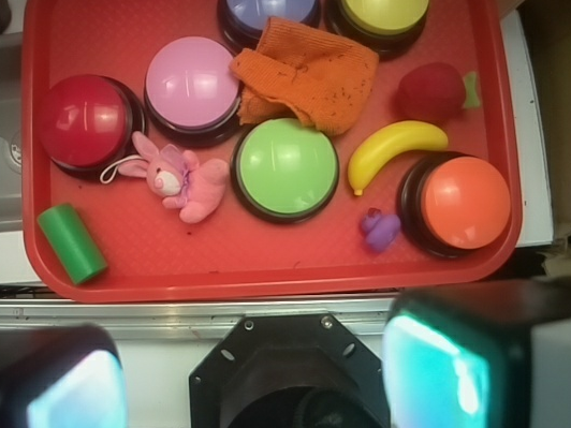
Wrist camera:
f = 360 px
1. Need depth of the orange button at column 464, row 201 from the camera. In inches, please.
10.2
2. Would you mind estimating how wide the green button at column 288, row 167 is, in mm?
82
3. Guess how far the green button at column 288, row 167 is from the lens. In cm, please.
26.4
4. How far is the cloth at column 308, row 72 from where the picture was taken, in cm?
27.9
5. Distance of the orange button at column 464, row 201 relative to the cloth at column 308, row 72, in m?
0.155
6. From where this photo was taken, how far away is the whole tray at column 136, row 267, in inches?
11.2
